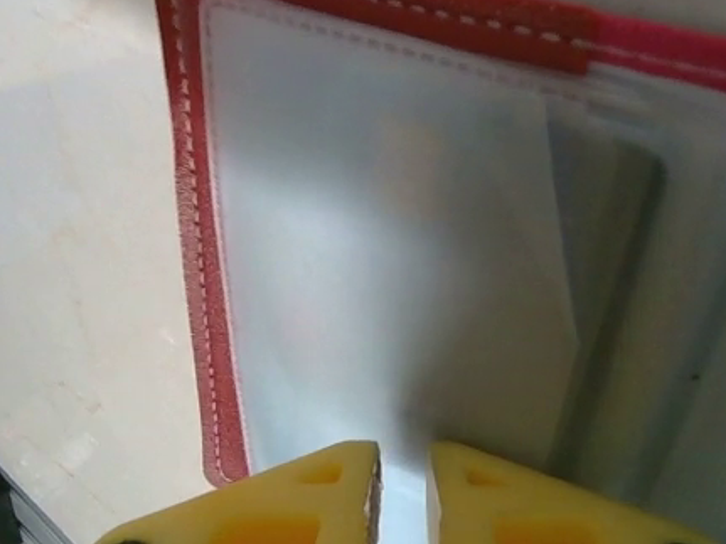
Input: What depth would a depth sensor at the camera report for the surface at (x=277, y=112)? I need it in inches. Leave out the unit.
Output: 3.5
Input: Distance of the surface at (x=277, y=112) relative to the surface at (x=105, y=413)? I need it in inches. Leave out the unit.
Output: 5.0
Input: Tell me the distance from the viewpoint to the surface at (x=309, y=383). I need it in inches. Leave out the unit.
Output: 4.4
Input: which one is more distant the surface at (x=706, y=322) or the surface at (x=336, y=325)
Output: surface at (x=336, y=325)
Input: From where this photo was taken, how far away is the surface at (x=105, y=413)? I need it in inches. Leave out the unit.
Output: 7.3
